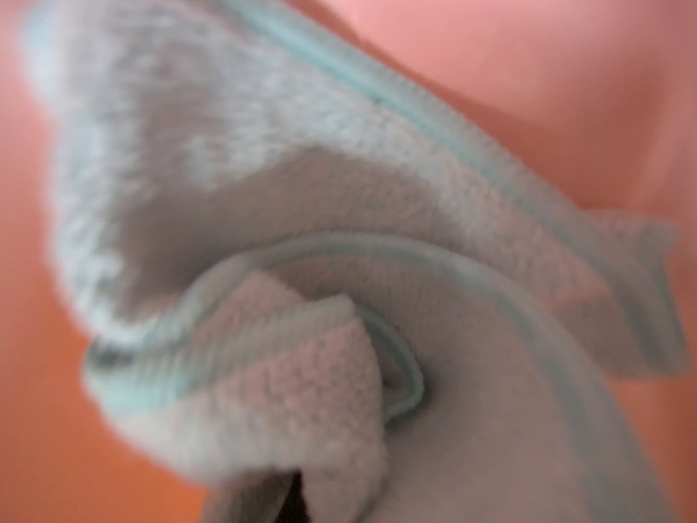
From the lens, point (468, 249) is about 83 mm away.
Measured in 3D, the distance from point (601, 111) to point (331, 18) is 64 mm.
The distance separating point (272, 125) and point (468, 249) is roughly 59 mm.
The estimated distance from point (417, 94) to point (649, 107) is 52 mm.
